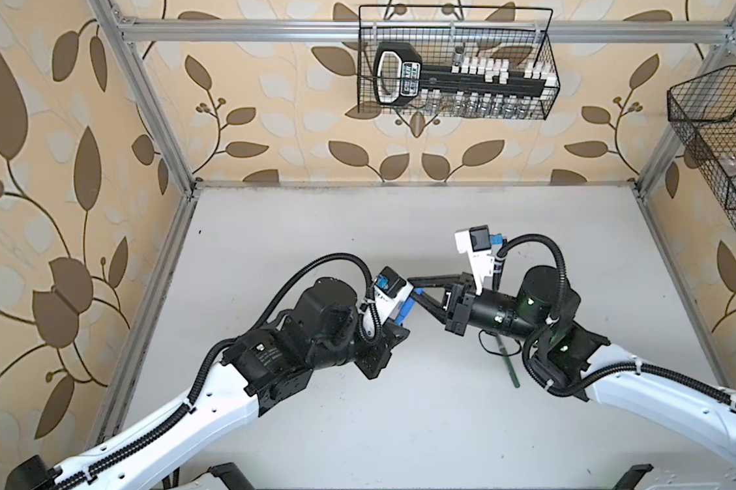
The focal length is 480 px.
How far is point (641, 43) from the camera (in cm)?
97.1
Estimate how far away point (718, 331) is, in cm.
100.0
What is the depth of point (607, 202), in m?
1.19
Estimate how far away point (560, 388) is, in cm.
60.1
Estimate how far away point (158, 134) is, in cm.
112.7
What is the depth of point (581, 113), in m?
1.09
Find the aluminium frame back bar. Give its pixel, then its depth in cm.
(509, 30), 91.5 cm
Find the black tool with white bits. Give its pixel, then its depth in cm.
(487, 72), 83.2 cm
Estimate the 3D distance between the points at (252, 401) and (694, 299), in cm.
100.0
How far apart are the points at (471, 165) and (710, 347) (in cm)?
64.9
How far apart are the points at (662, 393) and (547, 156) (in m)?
0.78
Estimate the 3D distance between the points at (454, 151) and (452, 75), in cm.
35.3
